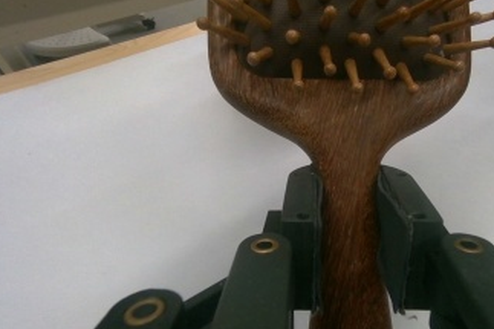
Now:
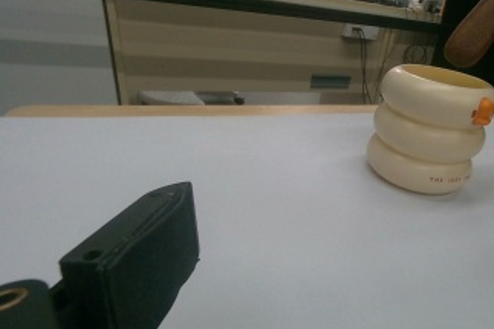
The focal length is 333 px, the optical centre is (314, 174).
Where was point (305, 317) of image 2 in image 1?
hidden
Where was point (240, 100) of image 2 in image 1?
[150, 21]
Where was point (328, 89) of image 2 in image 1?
out of view
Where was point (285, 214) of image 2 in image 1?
[141, 195]
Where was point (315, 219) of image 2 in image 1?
[178, 189]
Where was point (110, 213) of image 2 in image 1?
out of view
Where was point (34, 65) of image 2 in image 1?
out of view
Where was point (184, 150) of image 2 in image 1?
[17, 142]
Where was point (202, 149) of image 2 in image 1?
[42, 132]
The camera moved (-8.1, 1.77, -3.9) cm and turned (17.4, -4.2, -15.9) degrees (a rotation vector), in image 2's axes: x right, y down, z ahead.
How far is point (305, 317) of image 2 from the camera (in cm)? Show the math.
Match in image 1: hidden, so can't triangulate
Depth by eye ≈ 17.4 cm
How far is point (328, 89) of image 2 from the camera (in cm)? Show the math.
Match in image 1: out of view, so can't triangulate
Depth by eye ≈ 162.4 cm
